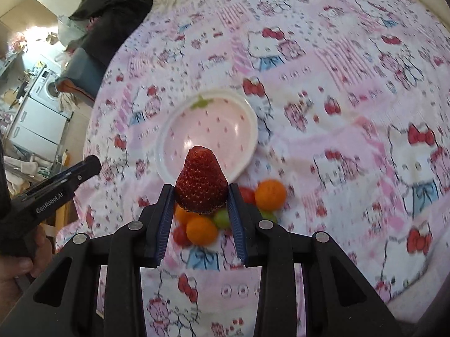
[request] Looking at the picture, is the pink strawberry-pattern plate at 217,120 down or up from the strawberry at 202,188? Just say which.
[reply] up
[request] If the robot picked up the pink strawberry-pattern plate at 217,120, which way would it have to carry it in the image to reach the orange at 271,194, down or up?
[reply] down
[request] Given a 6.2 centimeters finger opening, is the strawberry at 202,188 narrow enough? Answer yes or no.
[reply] yes
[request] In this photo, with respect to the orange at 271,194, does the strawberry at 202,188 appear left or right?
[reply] left
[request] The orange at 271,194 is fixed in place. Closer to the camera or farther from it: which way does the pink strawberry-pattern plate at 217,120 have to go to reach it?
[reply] closer
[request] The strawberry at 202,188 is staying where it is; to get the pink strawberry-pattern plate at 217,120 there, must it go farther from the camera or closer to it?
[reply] closer
